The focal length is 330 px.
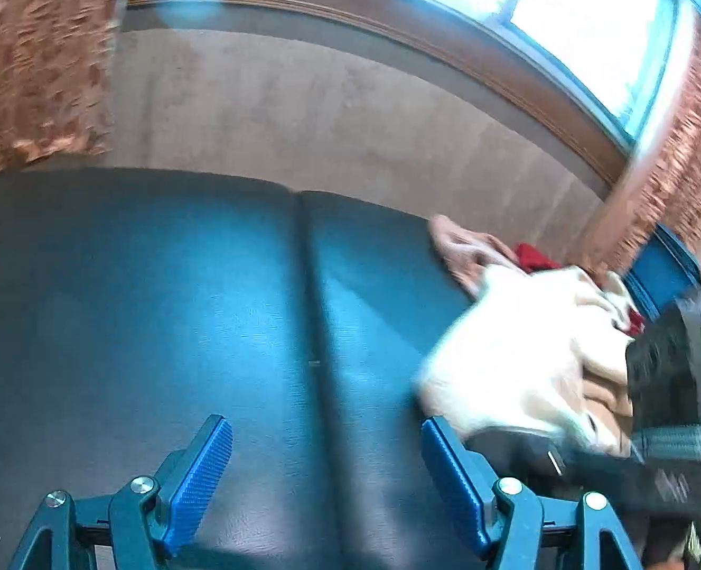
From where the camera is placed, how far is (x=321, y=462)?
0.602ft

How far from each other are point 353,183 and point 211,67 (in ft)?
1.298

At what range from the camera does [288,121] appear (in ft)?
1.947

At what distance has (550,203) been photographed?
0.738 meters

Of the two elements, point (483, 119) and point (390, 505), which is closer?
point (390, 505)

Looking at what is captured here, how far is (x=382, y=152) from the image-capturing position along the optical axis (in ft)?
2.155

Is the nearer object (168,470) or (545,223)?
(168,470)

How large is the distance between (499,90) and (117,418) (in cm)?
82.7

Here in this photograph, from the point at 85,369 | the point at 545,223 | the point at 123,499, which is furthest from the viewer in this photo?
the point at 545,223

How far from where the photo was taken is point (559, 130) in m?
0.621

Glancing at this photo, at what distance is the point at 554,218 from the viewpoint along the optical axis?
764 millimetres

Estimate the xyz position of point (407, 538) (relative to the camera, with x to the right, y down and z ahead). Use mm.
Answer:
(38, 155, 156)

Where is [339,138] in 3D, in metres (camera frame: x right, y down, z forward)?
(-0.019, -0.305, 0.630)

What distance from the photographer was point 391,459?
7.73 inches

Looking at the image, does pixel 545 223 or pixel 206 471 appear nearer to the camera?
pixel 206 471

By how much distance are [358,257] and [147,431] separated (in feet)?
0.906

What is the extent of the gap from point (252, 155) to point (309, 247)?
0.393 metres

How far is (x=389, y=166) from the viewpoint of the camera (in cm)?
67.9

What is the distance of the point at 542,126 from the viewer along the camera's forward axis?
62.0 cm

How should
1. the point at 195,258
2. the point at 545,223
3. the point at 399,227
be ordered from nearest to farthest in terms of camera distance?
the point at 195,258 < the point at 399,227 < the point at 545,223

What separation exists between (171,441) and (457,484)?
6.52 inches

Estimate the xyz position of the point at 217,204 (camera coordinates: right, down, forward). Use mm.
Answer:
(-159, -101, 367)

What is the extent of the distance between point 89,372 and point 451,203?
0.758 metres
